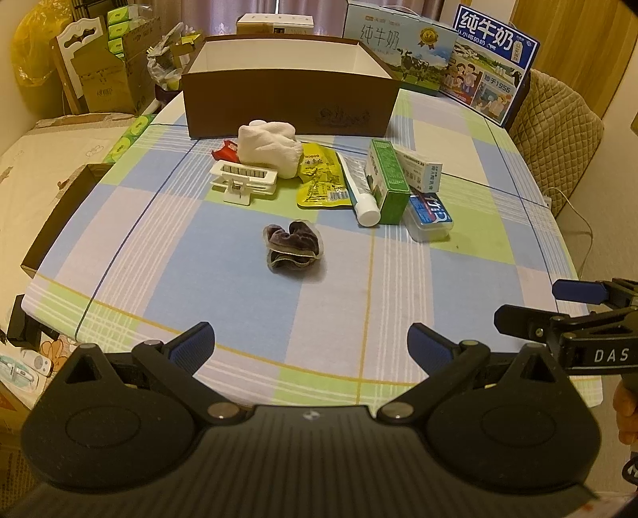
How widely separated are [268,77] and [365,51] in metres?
0.28

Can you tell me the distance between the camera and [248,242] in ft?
1.09

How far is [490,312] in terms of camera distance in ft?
1.03

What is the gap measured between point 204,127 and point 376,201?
29.4 cm

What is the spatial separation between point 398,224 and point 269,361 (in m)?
0.24

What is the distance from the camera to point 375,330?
0.29 m

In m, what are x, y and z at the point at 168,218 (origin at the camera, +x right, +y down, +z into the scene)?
(-0.180, -0.045, 0.337)

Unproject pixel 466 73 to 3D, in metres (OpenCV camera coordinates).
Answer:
(0.415, -0.493, 0.620)

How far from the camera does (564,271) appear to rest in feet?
1.20

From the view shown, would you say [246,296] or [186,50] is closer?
[246,296]

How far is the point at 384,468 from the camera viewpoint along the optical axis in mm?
43

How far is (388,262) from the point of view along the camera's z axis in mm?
340

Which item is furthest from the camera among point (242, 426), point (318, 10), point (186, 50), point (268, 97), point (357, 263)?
point (318, 10)

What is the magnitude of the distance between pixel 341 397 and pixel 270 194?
0.836ft

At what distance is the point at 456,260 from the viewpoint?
1.163 ft

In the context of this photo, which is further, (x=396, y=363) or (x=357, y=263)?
(x=357, y=263)

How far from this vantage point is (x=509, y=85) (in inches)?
22.05

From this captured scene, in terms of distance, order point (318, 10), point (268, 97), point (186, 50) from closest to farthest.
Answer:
point (268, 97) < point (186, 50) < point (318, 10)

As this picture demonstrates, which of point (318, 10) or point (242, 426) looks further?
point (318, 10)

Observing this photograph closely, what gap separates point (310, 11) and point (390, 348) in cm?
170.2

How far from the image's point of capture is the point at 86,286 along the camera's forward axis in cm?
26.6

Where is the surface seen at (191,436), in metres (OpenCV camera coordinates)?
(-0.025, 0.037, 0.049)

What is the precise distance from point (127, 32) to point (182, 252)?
42.45 inches
